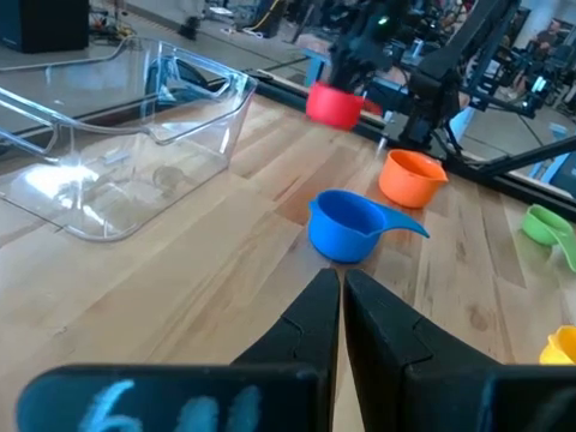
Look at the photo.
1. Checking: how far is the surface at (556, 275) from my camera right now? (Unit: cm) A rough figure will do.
49 cm.
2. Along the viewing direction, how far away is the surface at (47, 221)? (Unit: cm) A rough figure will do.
33 cm.
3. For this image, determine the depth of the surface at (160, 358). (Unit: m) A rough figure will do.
0.25 m.
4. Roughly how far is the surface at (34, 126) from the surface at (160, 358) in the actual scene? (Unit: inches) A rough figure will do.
7 in.
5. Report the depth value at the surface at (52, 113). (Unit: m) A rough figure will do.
0.26 m.
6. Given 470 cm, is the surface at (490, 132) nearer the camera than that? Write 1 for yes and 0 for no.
1
